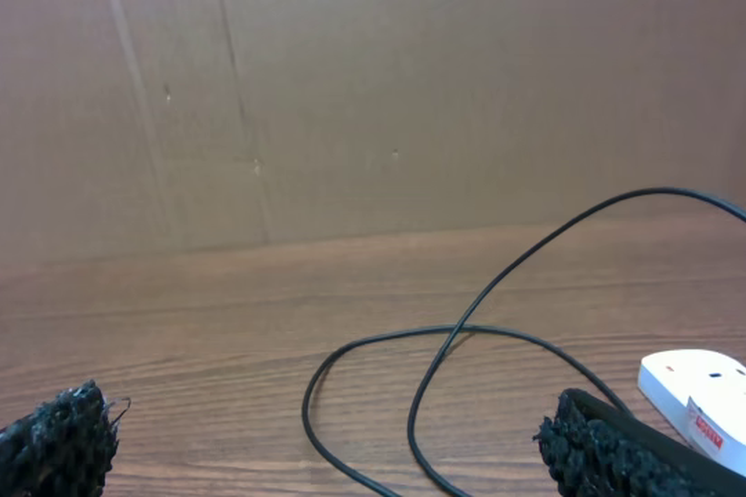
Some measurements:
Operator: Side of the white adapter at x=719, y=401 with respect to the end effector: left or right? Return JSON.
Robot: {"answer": "right"}
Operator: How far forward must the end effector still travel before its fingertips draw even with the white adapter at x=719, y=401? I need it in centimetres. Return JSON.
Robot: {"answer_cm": 11.9}
